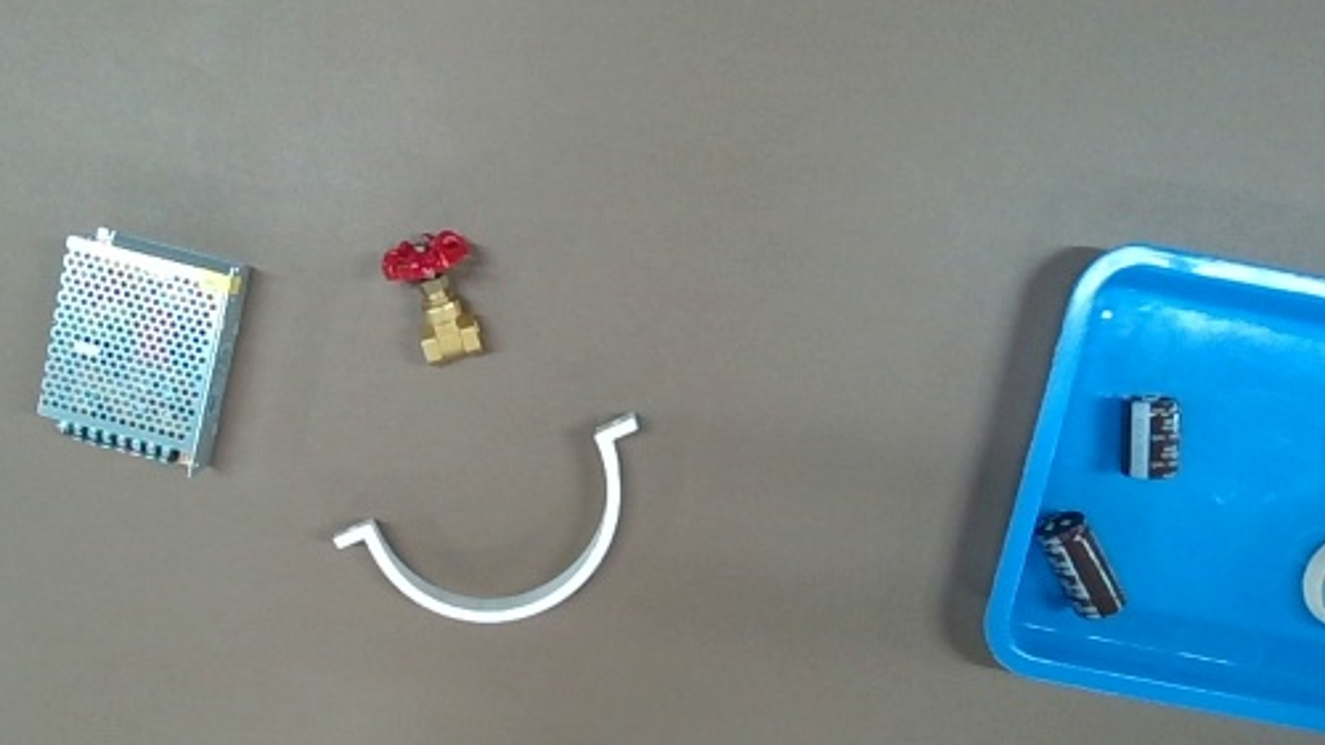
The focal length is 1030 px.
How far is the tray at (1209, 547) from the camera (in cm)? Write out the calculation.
Actual span ≈ 26.2 cm
Edge pixels: (1164, 702), (1244, 267)
Span in pixels = sqrt((1244 - 1164)^2 + (702 - 267)^2) = 442 px
Depth = focal length * actual span / span in pixels = 1030 * 26.2 / 442 = 61.1 cm
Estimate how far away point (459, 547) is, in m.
0.65
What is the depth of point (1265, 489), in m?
0.63
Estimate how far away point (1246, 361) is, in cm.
61.6
